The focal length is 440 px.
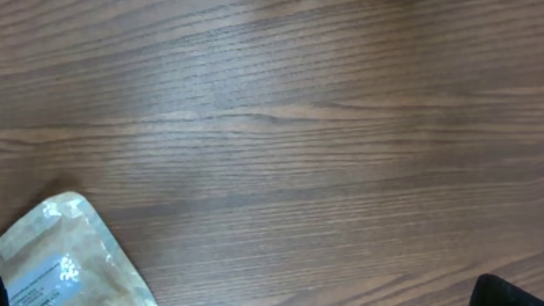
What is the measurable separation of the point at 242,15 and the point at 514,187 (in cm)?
31.4

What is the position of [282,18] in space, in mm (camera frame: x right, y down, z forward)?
(8, -115, 376)

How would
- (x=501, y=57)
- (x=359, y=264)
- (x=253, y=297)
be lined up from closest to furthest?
(x=253, y=297)
(x=359, y=264)
(x=501, y=57)

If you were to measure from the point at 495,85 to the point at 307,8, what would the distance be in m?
0.203

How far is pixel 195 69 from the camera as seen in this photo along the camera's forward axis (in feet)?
1.169

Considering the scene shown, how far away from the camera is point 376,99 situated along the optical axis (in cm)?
40.6

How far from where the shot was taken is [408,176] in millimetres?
419

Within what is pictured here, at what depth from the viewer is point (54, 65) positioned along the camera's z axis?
12.76 inches

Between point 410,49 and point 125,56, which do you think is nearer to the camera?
point 125,56

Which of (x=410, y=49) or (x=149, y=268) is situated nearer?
(x=149, y=268)

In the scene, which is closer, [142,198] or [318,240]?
[142,198]

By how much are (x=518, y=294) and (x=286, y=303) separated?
327 millimetres

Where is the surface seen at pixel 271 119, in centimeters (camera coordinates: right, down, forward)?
(-0.2, -2.8, 37.7)

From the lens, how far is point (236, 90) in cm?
36.7

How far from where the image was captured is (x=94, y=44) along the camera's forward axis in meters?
0.332

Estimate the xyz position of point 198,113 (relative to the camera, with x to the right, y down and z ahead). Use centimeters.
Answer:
(-6.1, -3.3, 35.9)

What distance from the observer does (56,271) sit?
30.9 centimetres

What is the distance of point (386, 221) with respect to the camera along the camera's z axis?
0.415 meters

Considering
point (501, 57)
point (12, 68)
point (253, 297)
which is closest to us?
point (12, 68)

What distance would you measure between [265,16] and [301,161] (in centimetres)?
12.8

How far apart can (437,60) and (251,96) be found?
18.3cm

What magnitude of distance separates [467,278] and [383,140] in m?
0.162

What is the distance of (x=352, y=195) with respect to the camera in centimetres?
40.3
